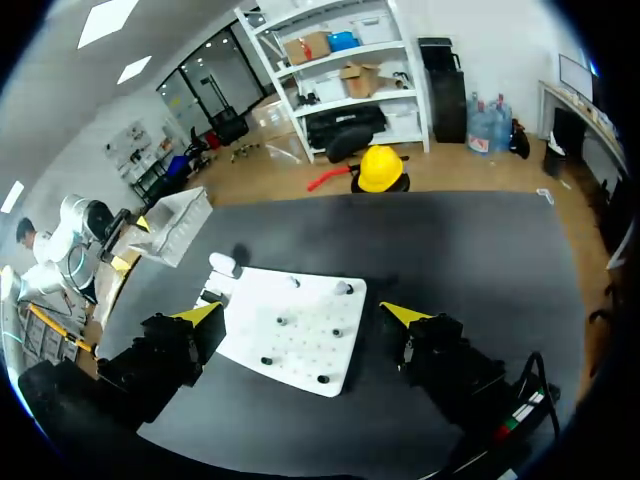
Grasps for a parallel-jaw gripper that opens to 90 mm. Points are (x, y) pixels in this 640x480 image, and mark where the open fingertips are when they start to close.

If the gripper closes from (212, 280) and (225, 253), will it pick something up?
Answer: Yes

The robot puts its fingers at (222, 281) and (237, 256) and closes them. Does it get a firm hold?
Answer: Yes

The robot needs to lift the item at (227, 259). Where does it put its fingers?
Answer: [[221, 278], [233, 257]]

